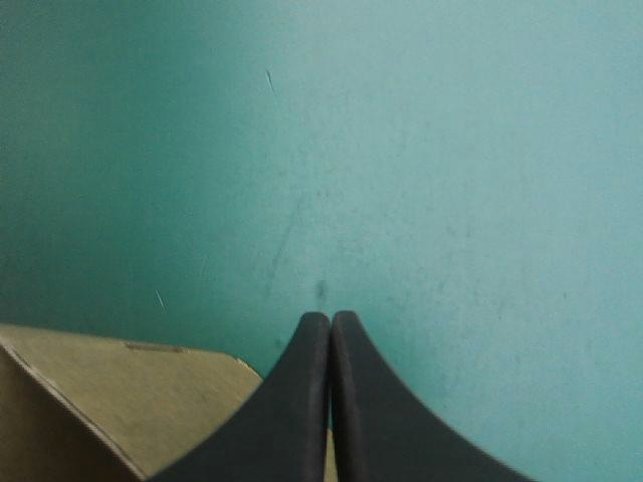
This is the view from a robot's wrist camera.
[request] How far away does point (632, 36) sit from the point where this was shot (millimeters)? Tell me briefly.
[reply] Close to 305 millimetres.
[request] Point (83, 98) is how far from the camera (millimeters)? Tell me briefly.
[reply] Roughly 332 millimetres from the viewpoint.
[request] Judging from the image, how far is point (83, 98) from point (438, 19) (millimeters)? Tell me briefly.
[reply] I'd say 238 millimetres.
[request] Estimate the distance that separates point (294, 115) and point (157, 279). Give it in millimeters. Tell me briefly.
[reply] Best guess: 133 millimetres.
